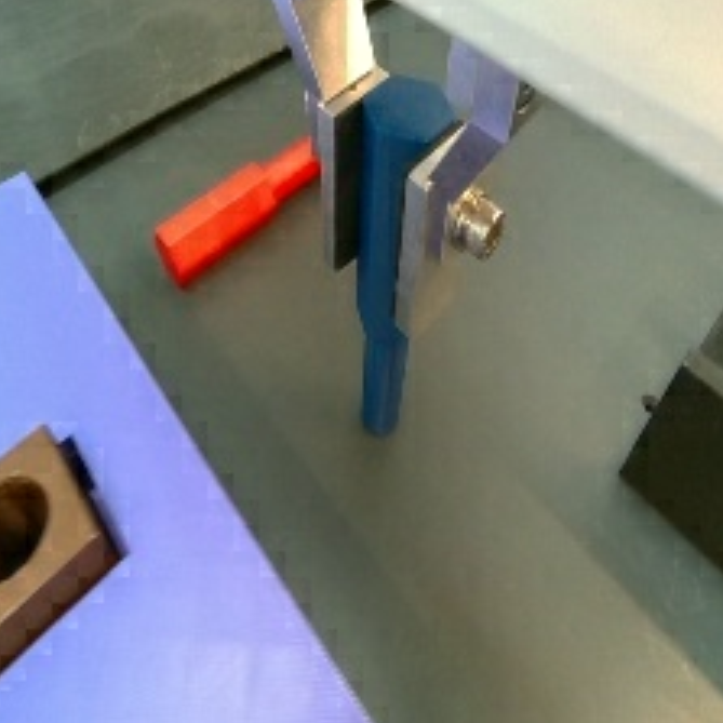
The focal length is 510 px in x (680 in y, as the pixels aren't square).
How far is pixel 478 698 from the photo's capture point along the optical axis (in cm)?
15.0

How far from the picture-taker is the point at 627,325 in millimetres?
223

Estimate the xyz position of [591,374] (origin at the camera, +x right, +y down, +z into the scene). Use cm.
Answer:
(9.5, 0.4, 21.0)

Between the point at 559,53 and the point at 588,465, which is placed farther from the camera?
the point at 588,465

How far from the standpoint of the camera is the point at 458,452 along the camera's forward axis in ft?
0.630

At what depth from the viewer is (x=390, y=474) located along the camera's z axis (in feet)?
0.615

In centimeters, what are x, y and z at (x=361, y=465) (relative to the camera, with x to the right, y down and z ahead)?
(0.0, 2.9, 18.9)

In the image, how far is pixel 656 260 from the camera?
24.3 centimetres

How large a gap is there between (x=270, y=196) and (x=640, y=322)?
175 mm

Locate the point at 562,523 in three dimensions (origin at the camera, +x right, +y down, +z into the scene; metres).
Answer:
(0.070, 0.043, 0.178)

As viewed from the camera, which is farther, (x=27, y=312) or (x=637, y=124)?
(x=27, y=312)

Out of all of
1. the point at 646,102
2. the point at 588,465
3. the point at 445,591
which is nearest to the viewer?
the point at 646,102

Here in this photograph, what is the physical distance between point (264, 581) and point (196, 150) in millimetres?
227

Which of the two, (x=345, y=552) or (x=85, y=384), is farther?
(x=345, y=552)

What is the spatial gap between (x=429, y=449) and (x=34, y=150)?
9.23 inches

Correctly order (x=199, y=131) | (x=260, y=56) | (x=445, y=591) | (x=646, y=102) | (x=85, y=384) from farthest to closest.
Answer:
1. (x=260, y=56)
2. (x=199, y=131)
3. (x=445, y=591)
4. (x=85, y=384)
5. (x=646, y=102)

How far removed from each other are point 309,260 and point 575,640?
16.1cm

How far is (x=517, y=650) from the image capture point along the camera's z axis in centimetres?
15.7

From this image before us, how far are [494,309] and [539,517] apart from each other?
7.6 cm

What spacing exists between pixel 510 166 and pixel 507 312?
0.084 meters

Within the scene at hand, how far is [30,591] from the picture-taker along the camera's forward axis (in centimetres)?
10.2

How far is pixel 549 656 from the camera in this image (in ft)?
0.512

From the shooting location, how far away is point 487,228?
0.120 meters
